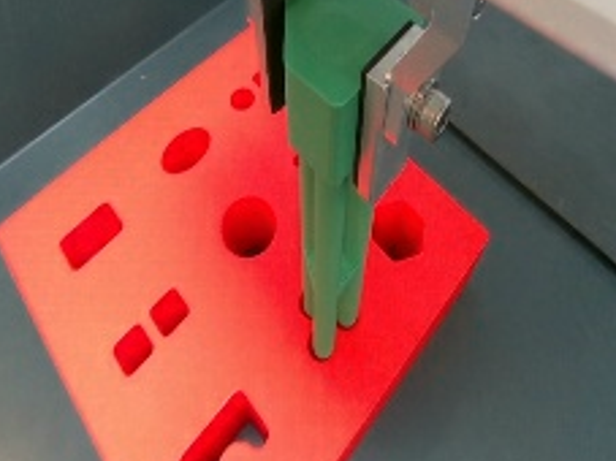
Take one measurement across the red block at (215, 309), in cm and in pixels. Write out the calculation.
Physical size ≈ 23.3 cm
Opposite edges: (53, 184), (364, 424)
Size in the image = sqrt((364 - 53)^2 + (424 - 184)^2) = 393 px
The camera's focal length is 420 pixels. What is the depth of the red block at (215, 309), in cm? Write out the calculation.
Distance = focal length * physical size / size in the image = 420 * 23.3 / 393 = 24.9 cm
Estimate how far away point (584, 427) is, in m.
0.265
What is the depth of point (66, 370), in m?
0.230
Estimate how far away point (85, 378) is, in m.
0.229
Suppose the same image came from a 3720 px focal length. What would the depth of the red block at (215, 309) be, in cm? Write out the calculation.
Distance = focal length * physical size / size in the image = 3720 * 23.3 / 393 = 220.5 cm
